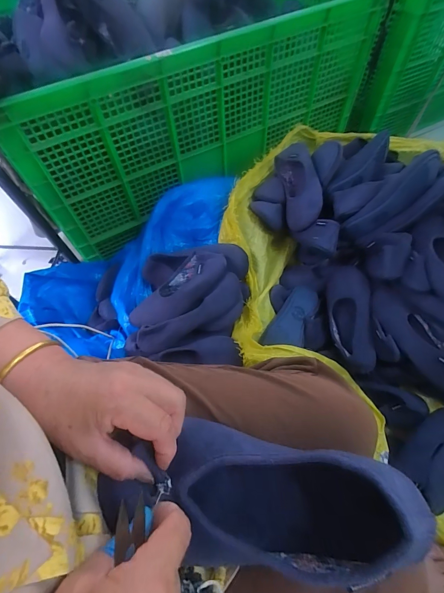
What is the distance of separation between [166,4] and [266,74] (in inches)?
13.47

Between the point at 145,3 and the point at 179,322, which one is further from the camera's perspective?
the point at 145,3

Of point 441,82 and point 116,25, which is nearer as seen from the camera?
point 116,25

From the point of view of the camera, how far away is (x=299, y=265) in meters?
0.835

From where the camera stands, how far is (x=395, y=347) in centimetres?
66.0

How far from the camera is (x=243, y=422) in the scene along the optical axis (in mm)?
280

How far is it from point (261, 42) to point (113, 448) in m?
0.845

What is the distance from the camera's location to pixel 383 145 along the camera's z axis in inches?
30.58

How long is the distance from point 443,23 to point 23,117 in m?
1.252

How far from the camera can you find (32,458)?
188 millimetres

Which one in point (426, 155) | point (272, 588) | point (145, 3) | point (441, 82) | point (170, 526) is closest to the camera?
point (170, 526)

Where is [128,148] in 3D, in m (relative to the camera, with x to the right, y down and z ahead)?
(-0.229, -0.362, 0.723)

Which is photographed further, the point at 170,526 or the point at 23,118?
the point at 23,118

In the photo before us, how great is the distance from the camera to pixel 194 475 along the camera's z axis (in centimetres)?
23.2

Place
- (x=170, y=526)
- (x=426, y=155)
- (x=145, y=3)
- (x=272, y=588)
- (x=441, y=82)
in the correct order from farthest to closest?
1. (x=441, y=82)
2. (x=145, y=3)
3. (x=426, y=155)
4. (x=272, y=588)
5. (x=170, y=526)

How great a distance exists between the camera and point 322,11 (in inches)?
27.35

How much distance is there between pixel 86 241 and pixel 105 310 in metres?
0.210

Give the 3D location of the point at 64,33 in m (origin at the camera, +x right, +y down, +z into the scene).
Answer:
(-0.336, -0.561, 0.632)

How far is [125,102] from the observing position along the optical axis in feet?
2.120

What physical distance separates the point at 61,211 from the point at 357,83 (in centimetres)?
96.1

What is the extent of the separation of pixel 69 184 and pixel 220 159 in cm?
41.3

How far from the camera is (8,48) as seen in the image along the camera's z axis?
2.406 ft

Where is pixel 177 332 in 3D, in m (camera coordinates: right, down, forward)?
(-0.097, 0.079, 0.647)
